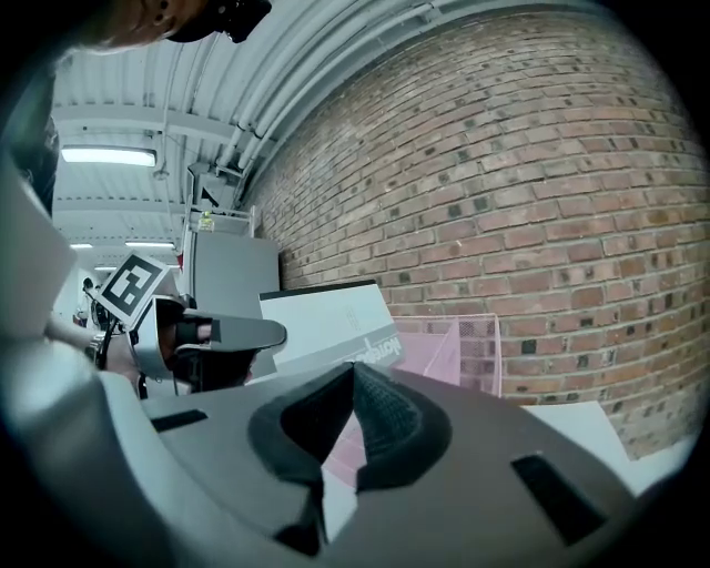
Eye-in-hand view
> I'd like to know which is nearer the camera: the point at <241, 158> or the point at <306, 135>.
point at <306, 135>
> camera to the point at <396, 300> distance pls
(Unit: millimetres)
561
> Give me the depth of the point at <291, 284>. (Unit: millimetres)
1018
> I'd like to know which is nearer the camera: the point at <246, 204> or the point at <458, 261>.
point at <458, 261>
